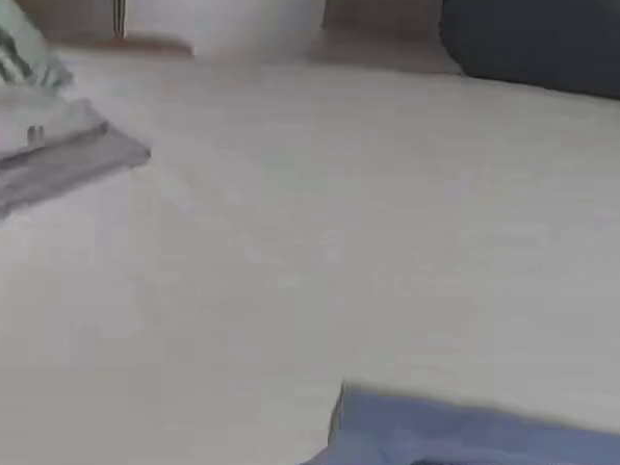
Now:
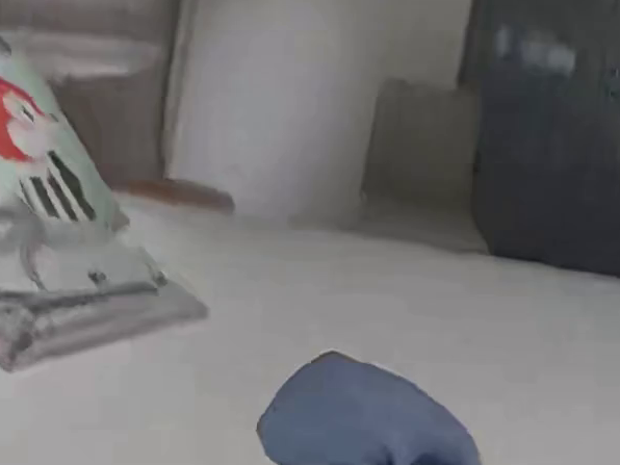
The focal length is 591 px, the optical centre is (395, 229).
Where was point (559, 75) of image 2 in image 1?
out of view
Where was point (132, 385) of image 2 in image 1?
[69, 242]
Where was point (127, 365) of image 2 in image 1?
[65, 222]
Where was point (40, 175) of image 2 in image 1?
out of view
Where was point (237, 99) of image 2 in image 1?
out of view
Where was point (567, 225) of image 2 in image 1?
[547, 60]
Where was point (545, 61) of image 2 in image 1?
out of view
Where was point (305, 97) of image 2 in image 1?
out of view
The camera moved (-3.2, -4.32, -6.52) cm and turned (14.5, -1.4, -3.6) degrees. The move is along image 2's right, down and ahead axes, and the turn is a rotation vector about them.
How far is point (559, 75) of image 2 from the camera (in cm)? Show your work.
Match in image 1: out of view, so can't triangulate
Depth by eye: about 273.9 cm
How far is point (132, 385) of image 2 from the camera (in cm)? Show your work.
Match in image 1: (69, 242)
Lens distortion: too large to triangulate
Depth by eye: about 60.6 cm
